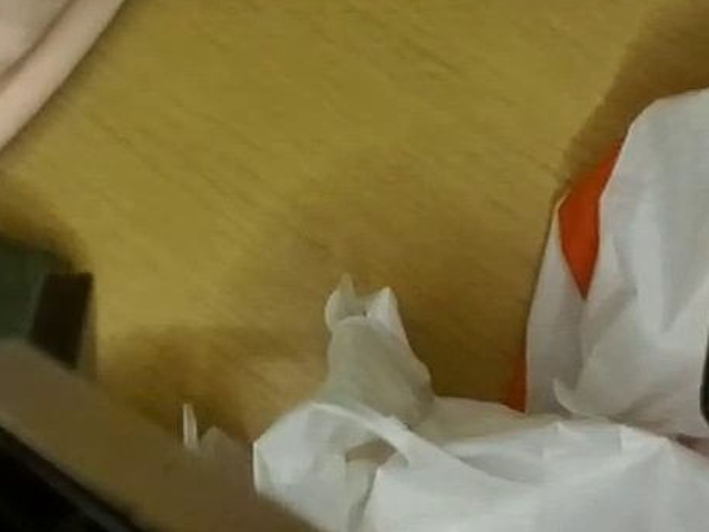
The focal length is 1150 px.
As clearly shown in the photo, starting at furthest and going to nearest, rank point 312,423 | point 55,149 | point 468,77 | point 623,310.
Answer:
point 55,149, point 468,77, point 623,310, point 312,423

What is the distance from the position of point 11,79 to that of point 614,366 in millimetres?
199

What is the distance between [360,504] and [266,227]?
0.09 m

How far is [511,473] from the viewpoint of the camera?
303mm

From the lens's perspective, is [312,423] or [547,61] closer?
[312,423]

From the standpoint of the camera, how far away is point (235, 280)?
1.227ft

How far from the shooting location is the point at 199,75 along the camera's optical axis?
1.159 ft

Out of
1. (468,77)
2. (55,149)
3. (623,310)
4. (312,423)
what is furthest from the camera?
(55,149)

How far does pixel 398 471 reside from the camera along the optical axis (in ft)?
1.01

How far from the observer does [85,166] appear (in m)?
0.37

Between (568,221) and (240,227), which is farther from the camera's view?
(240,227)

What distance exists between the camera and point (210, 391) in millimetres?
388

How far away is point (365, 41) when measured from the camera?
1.126ft

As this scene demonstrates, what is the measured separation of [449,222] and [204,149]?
8.0 centimetres

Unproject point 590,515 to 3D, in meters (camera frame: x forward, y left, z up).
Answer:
(0.308, -0.058, -0.062)

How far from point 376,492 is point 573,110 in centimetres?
12.3

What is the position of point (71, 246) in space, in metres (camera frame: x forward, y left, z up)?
(0.378, 0.095, 0.006)

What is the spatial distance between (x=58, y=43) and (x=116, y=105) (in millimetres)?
28

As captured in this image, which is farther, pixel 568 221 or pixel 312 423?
pixel 568 221

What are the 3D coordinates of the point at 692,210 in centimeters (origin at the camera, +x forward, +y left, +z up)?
(30.5, -8.4, 1.5)

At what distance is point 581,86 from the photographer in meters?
0.34

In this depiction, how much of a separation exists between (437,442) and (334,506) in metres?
0.05

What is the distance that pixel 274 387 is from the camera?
384 mm
